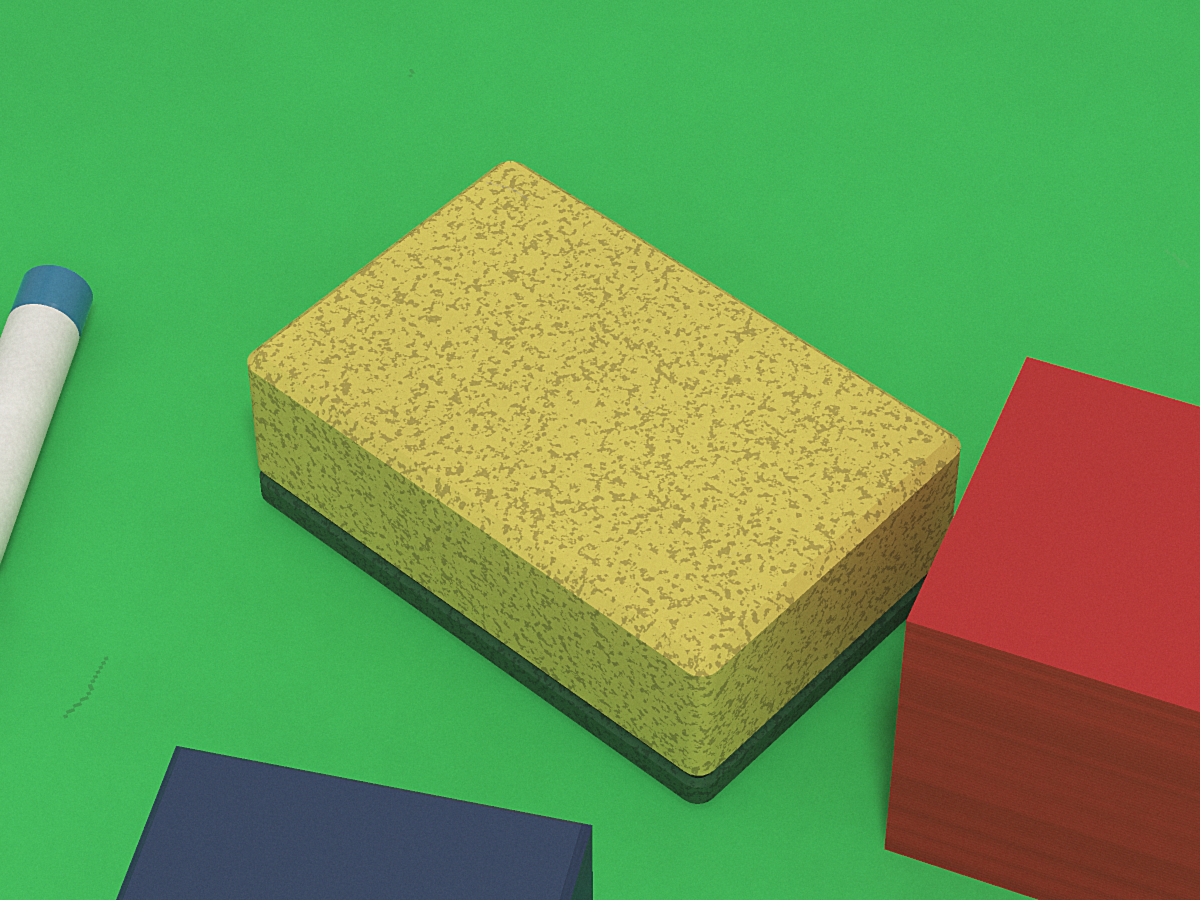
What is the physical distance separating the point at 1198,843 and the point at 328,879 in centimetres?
12.5

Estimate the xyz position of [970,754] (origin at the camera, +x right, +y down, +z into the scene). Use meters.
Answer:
(0.052, 0.043, 0.514)

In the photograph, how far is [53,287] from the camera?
0.599 m

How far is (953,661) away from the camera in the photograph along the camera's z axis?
0.501 m

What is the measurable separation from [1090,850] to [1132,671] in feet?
0.124

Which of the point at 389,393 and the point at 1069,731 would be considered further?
the point at 389,393

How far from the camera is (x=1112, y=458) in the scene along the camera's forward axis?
0.518 metres

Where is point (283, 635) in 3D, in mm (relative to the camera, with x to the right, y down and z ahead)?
(-49, 29, 565)

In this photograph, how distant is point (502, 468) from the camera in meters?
0.544

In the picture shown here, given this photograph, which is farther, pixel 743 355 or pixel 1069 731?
pixel 743 355

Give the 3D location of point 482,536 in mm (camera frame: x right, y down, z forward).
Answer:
(-17, 13, 539)

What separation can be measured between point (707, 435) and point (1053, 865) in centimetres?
8.2

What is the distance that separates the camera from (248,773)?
18.81 inches

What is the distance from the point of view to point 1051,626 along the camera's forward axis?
498 mm

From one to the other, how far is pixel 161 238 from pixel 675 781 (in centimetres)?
14.6

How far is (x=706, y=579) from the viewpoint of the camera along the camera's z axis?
1.736 ft

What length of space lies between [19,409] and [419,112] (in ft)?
0.334

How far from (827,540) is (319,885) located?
10.6 cm

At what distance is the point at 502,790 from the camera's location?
546 millimetres

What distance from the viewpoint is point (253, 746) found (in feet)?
1.808
